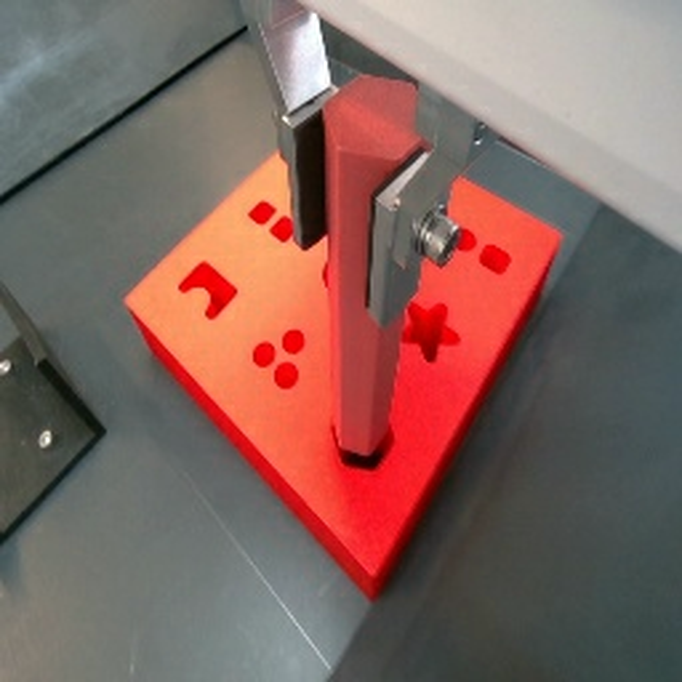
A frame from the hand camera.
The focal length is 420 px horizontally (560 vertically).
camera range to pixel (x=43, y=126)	471 millimetres
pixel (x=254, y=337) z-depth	279 millimetres
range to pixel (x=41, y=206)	444 millimetres
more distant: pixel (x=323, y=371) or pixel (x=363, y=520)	Pixel (x=323, y=371)
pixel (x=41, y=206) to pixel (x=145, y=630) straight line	370 millimetres
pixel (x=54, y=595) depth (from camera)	261 millimetres
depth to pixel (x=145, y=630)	248 millimetres
